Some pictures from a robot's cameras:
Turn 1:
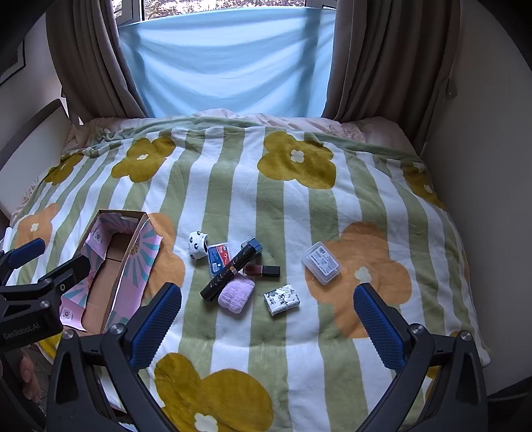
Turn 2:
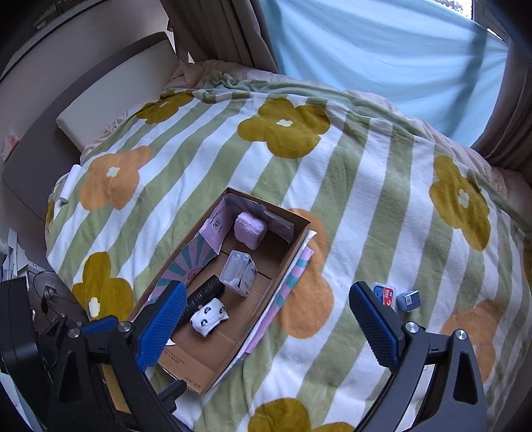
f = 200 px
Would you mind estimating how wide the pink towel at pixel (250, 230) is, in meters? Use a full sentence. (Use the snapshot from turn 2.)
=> The estimated width of the pink towel at pixel (250, 230) is 0.06 m.
